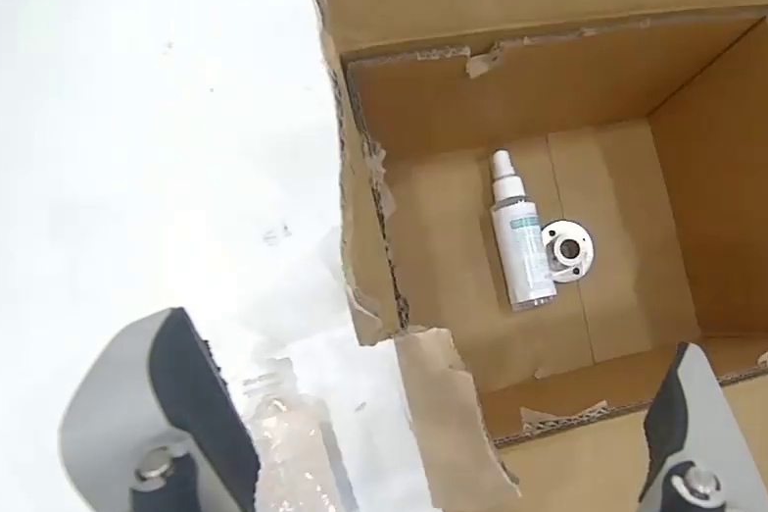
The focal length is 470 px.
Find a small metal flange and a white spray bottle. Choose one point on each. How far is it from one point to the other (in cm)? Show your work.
Small metal flange: pixel (567, 249), depth ≈ 42.0 cm
White spray bottle: pixel (521, 233), depth ≈ 39.0 cm
Gap in the image plane ≈ 4.7 cm
Depth gap = 42.0 - 39.0 = 3.0 cm
Distance = √(gap in the image plane² + depth gap²) = √(4.7² + 3.0²) = 5.6 cm
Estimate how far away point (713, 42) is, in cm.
32.2
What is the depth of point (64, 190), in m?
0.381
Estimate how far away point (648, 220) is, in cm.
44.3
